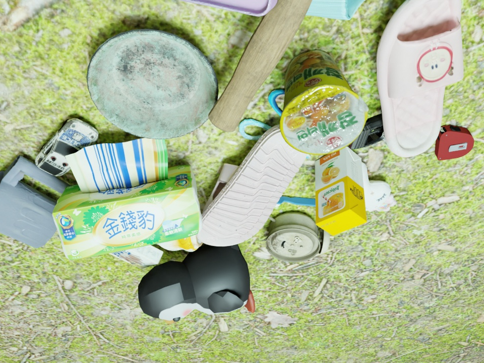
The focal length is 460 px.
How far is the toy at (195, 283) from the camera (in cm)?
78.9
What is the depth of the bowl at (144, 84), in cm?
57.8
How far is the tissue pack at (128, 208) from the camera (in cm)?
65.4
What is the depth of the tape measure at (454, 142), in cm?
68.7
